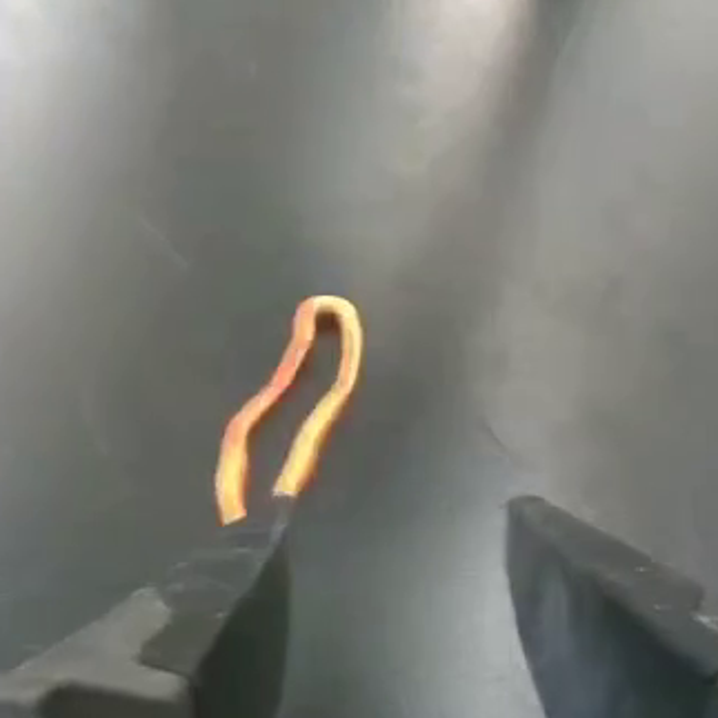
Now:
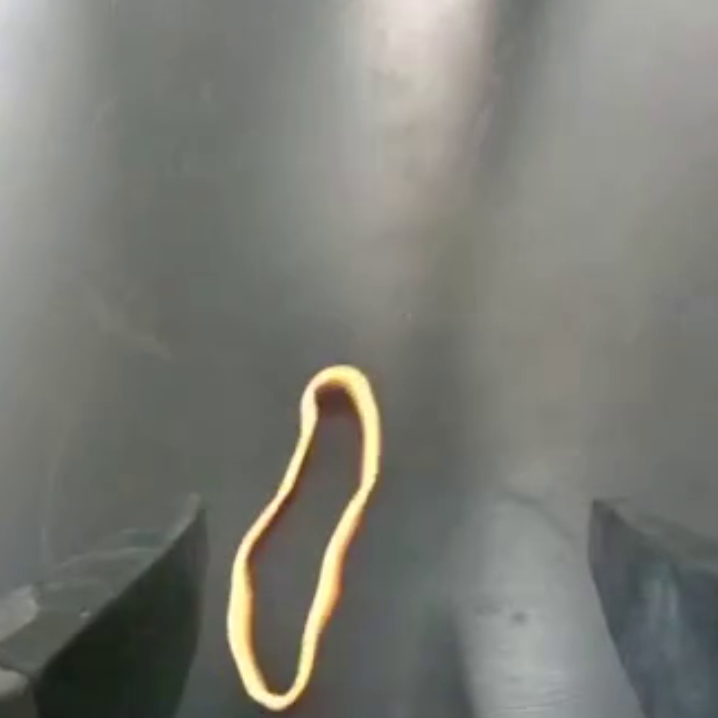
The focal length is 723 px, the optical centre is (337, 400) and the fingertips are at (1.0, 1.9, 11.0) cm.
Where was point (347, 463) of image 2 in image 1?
[330, 371]
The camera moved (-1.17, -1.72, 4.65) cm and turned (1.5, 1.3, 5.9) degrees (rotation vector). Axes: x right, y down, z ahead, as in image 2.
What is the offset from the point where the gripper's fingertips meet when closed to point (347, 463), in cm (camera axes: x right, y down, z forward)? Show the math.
Match in image 1: (330, 371)
Lens distortion: small
Corrected for the turn = (330, 371) rotated by (-1.5, -1.3, -5.9) degrees = (312, 392)
Disparity in y = 392 - 463 = -71 px
Pixels from centre = 392 - 400 = -8 px
Depth = (focal length * move down - pixels from centre * move ahead) / disparity = (723 * (-1.72) - (-8) * 4.65) / (-71) = (-1243.56 - (-37.2)) / (-71) = -1206.36 / (-71) = 17.0 cm
Right of the camera = (x - centre x) * depth / focal length = (347 - 337) * 17.0 / 723 = 0.2 cm
Down from the camera = (y - centre y) * depth / focal length = (463 - 400) * 17.0 / 723 = 1.5 cm
Offset = (right, down, depth) - fingertips = (0.2, 1.5, 17.0) - (1.0, 1.9, 11.0) = (-0.8, -0.4, 6.0) cm
Between the fingers? no
